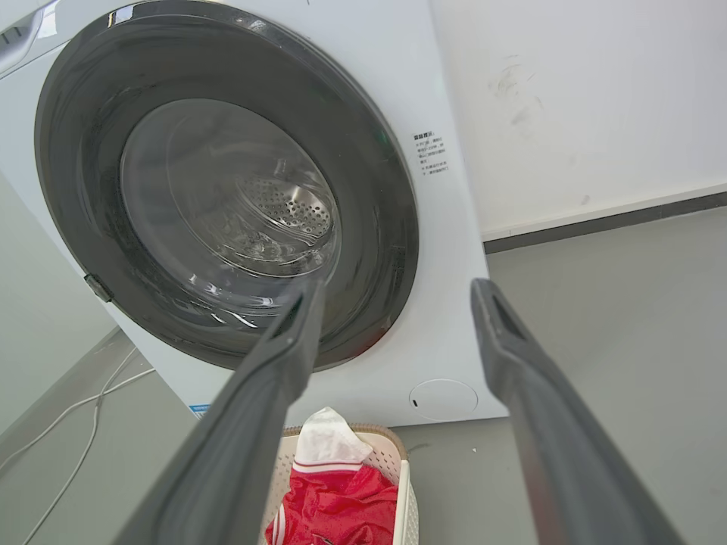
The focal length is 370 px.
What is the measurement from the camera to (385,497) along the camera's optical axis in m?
0.541

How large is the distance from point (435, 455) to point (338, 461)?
7.05 inches

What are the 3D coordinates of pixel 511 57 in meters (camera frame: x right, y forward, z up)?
(0.340, 0.826, 0.498)

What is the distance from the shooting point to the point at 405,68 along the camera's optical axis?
1.201 ft

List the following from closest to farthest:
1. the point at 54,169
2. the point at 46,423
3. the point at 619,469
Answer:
1. the point at 619,469
2. the point at 54,169
3. the point at 46,423

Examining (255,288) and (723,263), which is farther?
(723,263)

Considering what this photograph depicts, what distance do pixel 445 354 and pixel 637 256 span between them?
653 mm

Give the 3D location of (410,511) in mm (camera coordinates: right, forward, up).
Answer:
(61, 477, -308)

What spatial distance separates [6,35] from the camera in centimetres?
43.2

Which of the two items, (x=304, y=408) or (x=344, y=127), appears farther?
(x=304, y=408)

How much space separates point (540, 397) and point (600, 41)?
101.7 centimetres

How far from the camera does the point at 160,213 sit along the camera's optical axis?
0.563 meters

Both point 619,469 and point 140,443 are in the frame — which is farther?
point 140,443

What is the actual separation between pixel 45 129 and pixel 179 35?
219 mm

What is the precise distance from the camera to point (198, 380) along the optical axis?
0.701 m

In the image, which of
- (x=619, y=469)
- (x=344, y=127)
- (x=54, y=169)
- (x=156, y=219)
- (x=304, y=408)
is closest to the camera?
(x=619, y=469)

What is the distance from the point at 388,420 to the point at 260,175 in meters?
0.468

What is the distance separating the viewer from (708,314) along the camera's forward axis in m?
0.671

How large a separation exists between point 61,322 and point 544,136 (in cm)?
154.5

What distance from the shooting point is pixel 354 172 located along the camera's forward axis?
0.400m

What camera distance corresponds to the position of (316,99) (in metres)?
0.361

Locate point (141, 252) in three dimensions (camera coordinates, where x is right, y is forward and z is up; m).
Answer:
(-0.322, 0.563, 0.030)

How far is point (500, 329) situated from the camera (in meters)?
0.089
